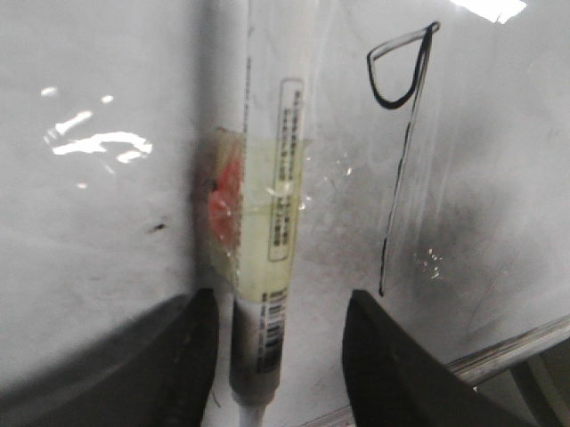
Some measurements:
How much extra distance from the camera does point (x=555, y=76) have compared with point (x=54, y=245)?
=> 14.2 cm.
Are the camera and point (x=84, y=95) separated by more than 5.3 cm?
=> Yes.
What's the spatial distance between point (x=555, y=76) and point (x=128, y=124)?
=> 23.9 cm.
